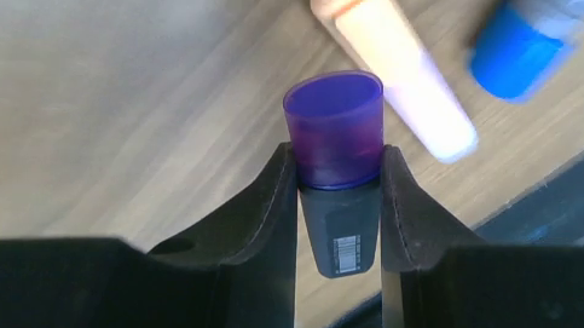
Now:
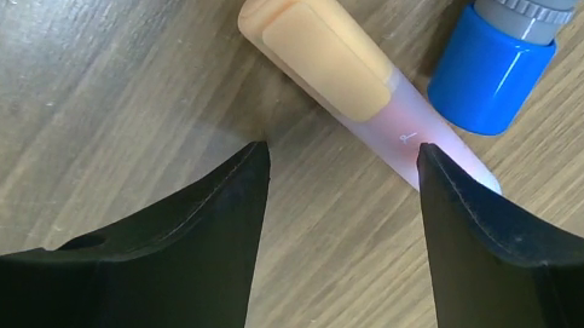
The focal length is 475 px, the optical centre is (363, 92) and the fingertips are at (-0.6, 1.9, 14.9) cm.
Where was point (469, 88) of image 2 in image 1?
[499, 64]
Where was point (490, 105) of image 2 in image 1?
[508, 76]
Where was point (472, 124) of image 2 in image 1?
[493, 88]
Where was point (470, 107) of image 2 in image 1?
[494, 75]
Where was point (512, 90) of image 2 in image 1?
[528, 66]
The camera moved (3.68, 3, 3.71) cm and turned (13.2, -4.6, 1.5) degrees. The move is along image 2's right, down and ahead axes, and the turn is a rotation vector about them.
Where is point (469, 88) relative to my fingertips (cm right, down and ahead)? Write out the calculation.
Match in image 1: (499, 64)
Lens distortion: small
Without the rotation = (499, 64) rotated by (-13.2, 4.6, -1.5) degrees = (544, 171)
Disparity in y = 171 - 88 = 83 px
Pixels from centre = 171 - 92 = 79 px
Depth = (focal length * move down - pixels from centre * move ahead) / disparity = (475 * 3 - 79 * 3.71) / 83 = (1425 - 293.09) / 83 = 1131.91 / 83 = 13.6 cm
Right of the camera = (x - centre x) * depth / focal length = (469 - 363) * 13.6 / 475 = 3.0 cm
Down from the camera = (y - centre y) * depth / focal length = (88 - 92) * 13.6 / 475 = -0.1 cm
From the fingertips = (right, down, depth) - fingertips = (3.0, -0.1, 13.6) - (-0.6, 1.9, 14.9) = (3.6, -2.0, -1.3) cm
Is that point where the fingertips would close? no
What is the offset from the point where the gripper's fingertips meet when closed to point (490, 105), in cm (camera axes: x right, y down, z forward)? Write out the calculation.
Match in image 1: (508, 76)
Lens distortion: small
Without the rotation = (508, 76) rotated by (-13.2, 4.6, -1.5) degrees = (555, 183)
Disparity in y = 183 - 105 = 78 px
Pixels from centre = 183 - 92 = 91 px
Depth = (focal length * move down - pixels from centre * move ahead) / disparity = (475 * 3 - 91 * 3.71) / 78 = (1425 - 337.61) / 78 = 1087.39 / 78 = 13.9 cm
Right of the camera = (x - centre x) * depth / focal length = (490 - 363) * 13.9 / 475 = 3.7 cm
Down from the camera = (y - centre y) * depth / focal length = (105 - 92) * 13.9 / 475 = 0.4 cm
From the fingertips = (right, down, depth) - fingertips = (3.7, 0.4, 13.9) - (-0.6, 1.9, 14.9) = (4.3, -1.5, -1.0) cm
Is that point where the fingertips would close? maybe
